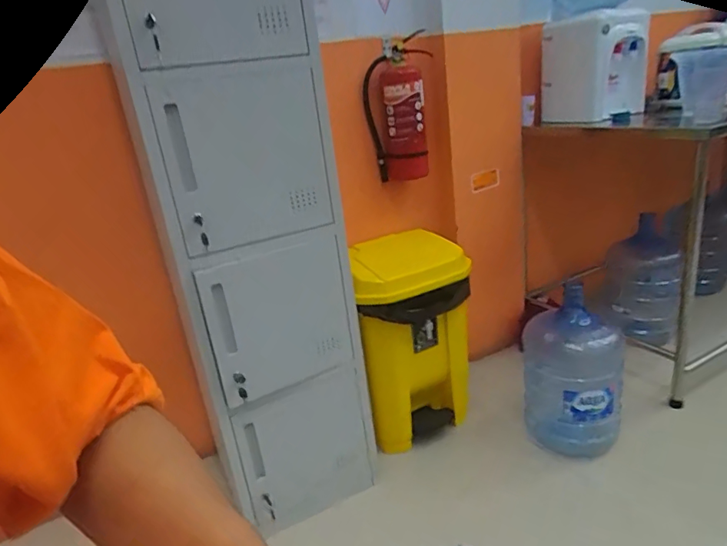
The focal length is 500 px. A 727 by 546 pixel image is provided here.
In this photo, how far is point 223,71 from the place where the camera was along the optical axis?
46.05 inches

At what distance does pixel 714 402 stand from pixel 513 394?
569 millimetres

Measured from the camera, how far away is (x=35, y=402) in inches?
10.55

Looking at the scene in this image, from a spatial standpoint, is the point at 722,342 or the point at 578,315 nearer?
the point at 578,315

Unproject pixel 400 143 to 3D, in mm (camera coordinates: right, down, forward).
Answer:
(107, -370, 1432)

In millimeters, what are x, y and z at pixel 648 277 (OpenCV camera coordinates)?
(964, 17, 1696)

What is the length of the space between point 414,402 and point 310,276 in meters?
0.55

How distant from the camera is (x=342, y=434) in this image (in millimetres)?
1464

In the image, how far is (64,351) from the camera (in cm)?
29.9

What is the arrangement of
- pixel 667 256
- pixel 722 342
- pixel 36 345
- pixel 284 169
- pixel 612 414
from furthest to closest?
pixel 667 256 > pixel 722 342 > pixel 612 414 > pixel 284 169 > pixel 36 345

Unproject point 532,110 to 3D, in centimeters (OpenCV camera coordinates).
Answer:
(58.1, -56.0, 172.6)

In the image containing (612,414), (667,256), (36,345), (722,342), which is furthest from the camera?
(667,256)

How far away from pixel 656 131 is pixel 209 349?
1356 millimetres

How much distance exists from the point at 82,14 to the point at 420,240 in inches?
38.31

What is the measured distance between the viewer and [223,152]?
121.2 centimetres

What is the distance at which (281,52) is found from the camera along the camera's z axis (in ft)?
3.46

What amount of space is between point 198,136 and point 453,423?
3.634ft

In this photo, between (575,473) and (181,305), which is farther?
(575,473)

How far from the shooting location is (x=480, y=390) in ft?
5.39

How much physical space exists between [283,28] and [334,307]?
62.0 centimetres

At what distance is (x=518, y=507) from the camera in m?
1.53

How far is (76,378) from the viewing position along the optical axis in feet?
1.01
